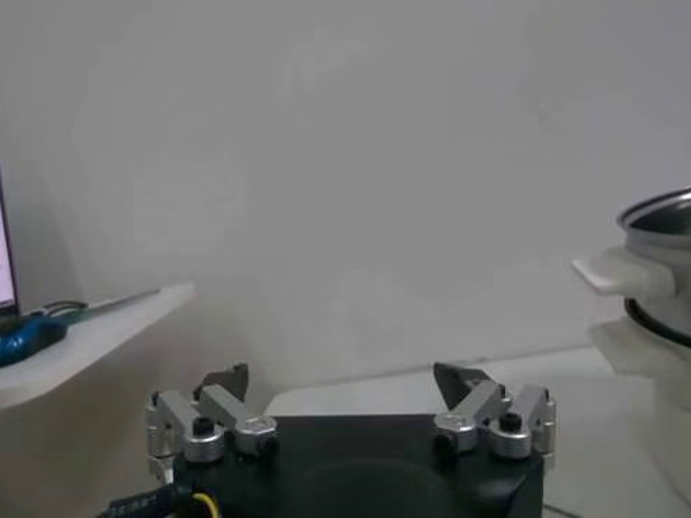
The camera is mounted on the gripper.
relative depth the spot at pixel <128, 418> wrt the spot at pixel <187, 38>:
13 cm
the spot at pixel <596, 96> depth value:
61 cm
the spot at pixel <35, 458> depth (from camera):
86 cm
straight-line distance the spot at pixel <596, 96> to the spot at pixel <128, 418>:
89 cm
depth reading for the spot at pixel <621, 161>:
62 cm
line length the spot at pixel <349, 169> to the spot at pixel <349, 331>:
24 cm
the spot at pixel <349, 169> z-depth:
67 cm
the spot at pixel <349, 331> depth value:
71 cm
